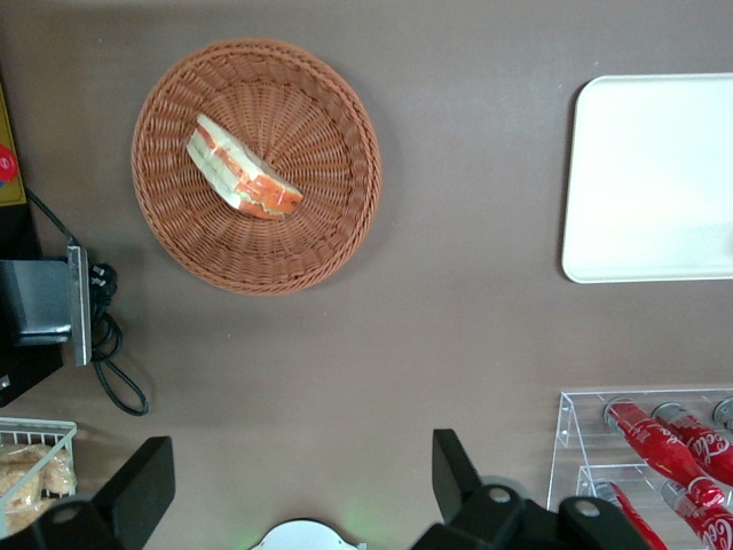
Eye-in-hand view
Operator: How far away does the spot at pixel (546, 68) sit from the point where this was shot?
Robot: Somewhere near 55.0 cm.
Operator: For my depth test, please say which of the spot at pixel (619, 315) and the sandwich located at (243, 171) is the farther object.
Robot: the spot at pixel (619, 315)
Operator: Depth of the spot at pixel (266, 134) from the viewer?
Robot: The depth is 55.2 cm.
Operator: Estimate how far the basket located at (332, 229) lies from the spot at pixel (588, 328) in the physical scene.
Robot: 38.8 cm
Operator: the depth at the basket located at (332, 229)?
Robot: It's about 57.1 cm away.
Operator: Give me the depth of the spot at pixel (527, 182).
Robot: Estimated at 58.2 cm.
